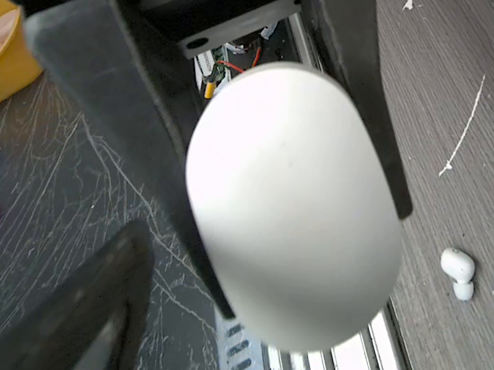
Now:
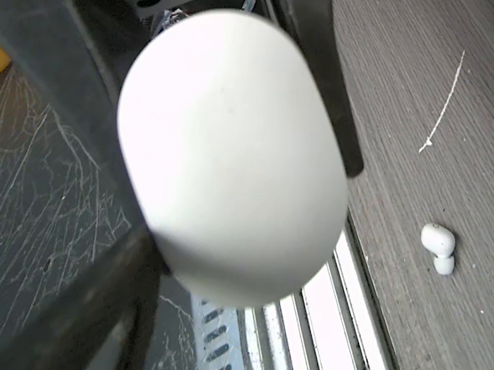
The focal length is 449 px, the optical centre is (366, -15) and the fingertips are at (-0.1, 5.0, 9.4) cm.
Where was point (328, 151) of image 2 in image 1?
[381, 197]
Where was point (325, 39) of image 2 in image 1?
[373, 87]
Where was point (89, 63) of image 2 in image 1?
[156, 118]
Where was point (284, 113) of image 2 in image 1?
[340, 163]
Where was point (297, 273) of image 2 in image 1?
[355, 317]
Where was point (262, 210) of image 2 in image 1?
[323, 259]
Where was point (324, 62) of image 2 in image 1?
[373, 108]
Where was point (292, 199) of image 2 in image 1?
[350, 248]
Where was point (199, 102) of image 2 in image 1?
[261, 157]
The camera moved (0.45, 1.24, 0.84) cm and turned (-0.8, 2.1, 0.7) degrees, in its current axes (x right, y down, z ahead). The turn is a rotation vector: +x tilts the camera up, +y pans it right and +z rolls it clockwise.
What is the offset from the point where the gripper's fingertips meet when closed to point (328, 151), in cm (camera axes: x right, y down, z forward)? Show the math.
In image 1: (381, 197)
Lens distortion: small, but non-square pixels can throw off triangulation
Depth ~ 9.7 cm
Right of the camera ~ -0.8 cm
Down from the camera ~ 3.4 cm
Offset = (right, down, depth) - fingertips = (-0.8, 3.4, 9.7) - (-0.1, 5.0, 9.4) = (-0.7, -1.6, 0.3) cm
If I closed now, would that point be between the fingertips? maybe
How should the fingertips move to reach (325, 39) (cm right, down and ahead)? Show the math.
In image 1: (373, 87)
Lens distortion: small, but non-square pixels can throw off triangulation
Depth ~ 11.2 cm
Right of the camera = (x - centre x) * depth / focal length = (325 - 366) * 11.2 / 449 = -1.0 cm
Down from the camera = (y - centre y) * depth / focal length = (39 - (-15)) * 11.2 / 449 = 1.3 cm
Offset = (right, down, depth) - fingertips = (-1.0, 1.3, 11.2) - (-0.1, 5.0, 9.4) = (-0.9, -3.7, 1.8) cm
If I closed now, would that point be between the fingertips? no
